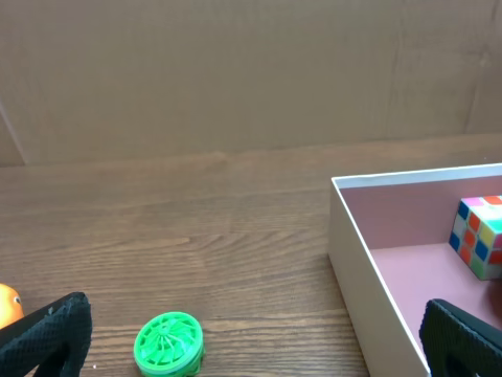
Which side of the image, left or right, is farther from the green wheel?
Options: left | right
right
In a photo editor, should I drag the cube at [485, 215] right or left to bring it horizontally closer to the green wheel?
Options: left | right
left
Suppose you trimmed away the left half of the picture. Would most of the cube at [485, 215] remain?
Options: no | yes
yes
